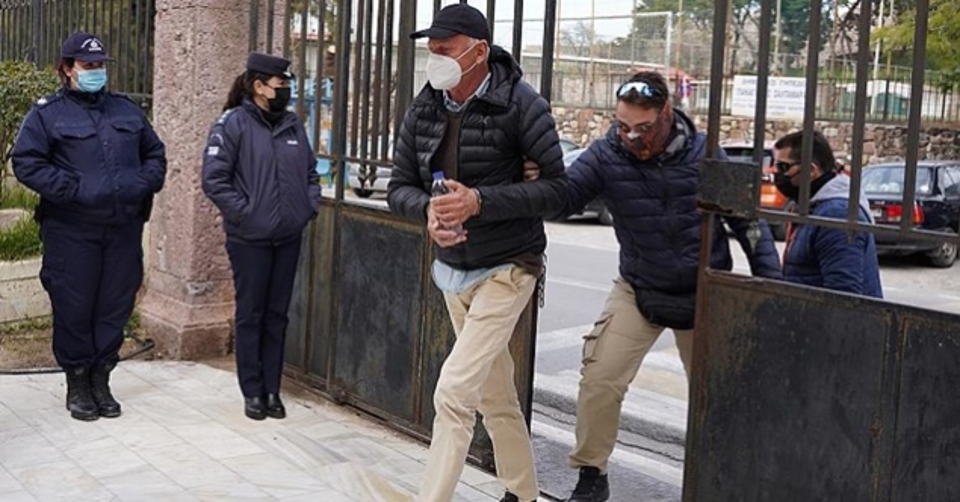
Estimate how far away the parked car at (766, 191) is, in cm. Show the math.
Edge pixels: (724, 141), (782, 241)
Physical span ≈ 43.0 cm
Span in the image = √((782 - 724)² + (241 - 141)²) = 116 px
Focal length ≈ 1110 px
Distance from the camera = focal length × physical span / span in the image = 1110 × 43.0 / 116 = 411.5 cm
